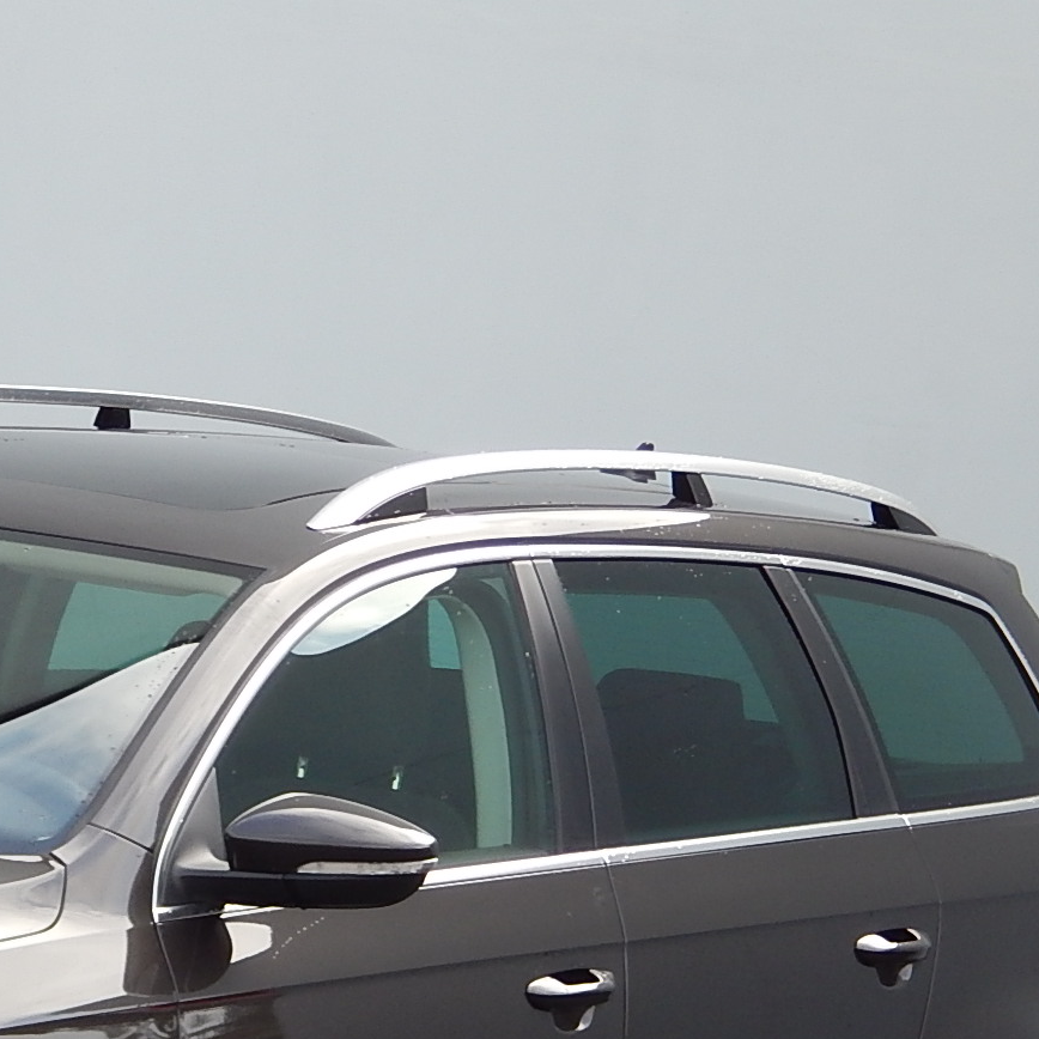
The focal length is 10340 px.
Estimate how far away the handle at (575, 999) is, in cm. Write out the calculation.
Endpoints: (523, 991), (614, 991)
True span ≈ 11.9 cm
Span in pixels = 614 − 523 = 91 px
Distance from the camera = focal length × true span / span in pixels = 10340 × 11.9 / 91 = 1352.2 cm
